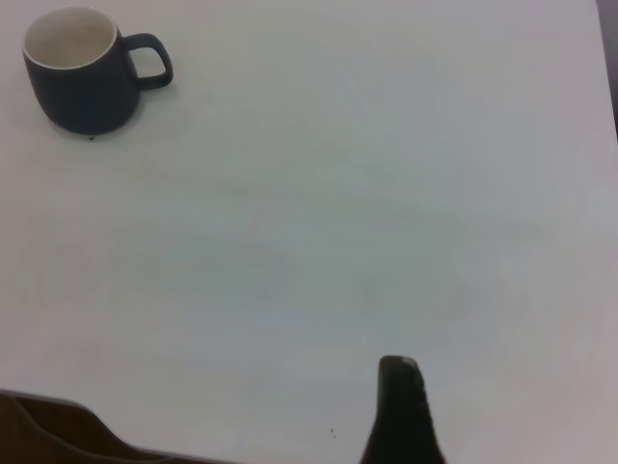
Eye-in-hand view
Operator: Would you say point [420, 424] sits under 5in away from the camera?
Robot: yes
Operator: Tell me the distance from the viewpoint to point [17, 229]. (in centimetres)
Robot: Somewhere near 53cm.
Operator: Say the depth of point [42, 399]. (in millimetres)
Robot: 460mm or so.
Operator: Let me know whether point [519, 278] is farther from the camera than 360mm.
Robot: yes
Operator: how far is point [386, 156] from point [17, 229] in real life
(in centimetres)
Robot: About 35cm apart.
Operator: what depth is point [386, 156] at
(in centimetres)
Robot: About 58cm from the camera.
